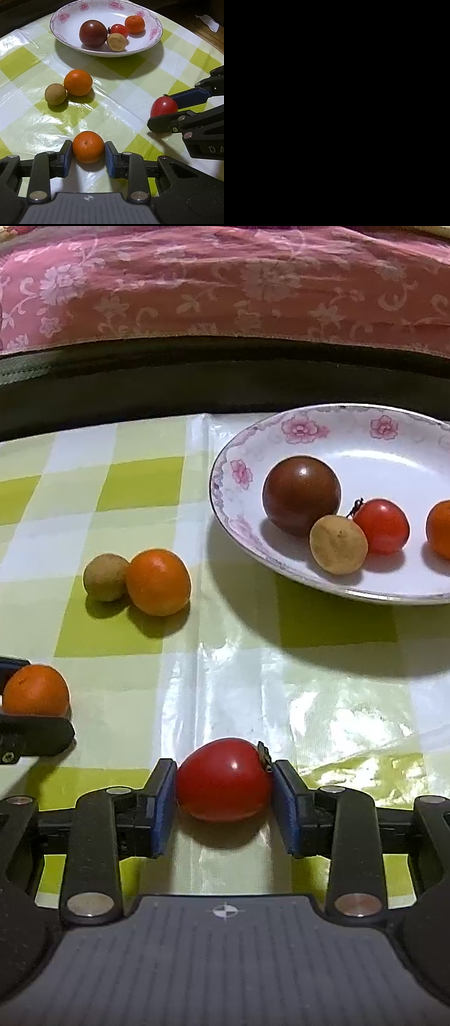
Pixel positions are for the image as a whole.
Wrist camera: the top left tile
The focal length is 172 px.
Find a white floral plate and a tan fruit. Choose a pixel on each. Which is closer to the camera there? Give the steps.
White floral plate: pixel (133, 11), depth ≈ 29.1 cm
Tan fruit: pixel (55, 94), depth ≈ 18.8 cm
Comparison: 18.8 < 29.1
Closer: tan fruit
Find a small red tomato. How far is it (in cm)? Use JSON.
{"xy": [119, 30], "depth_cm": 24.3}
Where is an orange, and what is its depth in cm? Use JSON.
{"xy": [134, 24], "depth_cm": 25.4}
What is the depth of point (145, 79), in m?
0.23
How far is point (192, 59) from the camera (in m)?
0.25
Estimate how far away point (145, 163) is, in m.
0.10
